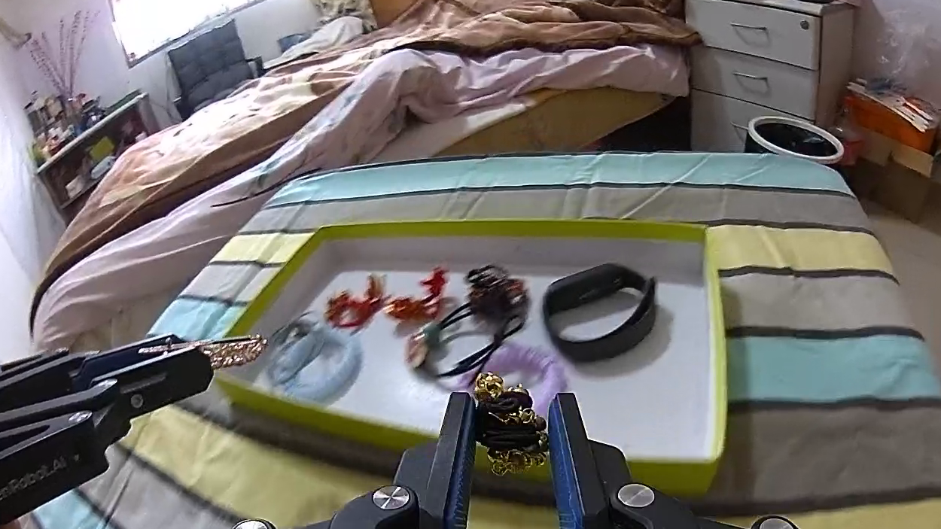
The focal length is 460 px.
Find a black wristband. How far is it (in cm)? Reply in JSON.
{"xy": [592, 284], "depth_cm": 25.6}
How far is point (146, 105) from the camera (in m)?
1.850
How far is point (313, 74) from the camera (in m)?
1.383
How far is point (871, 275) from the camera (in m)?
0.233
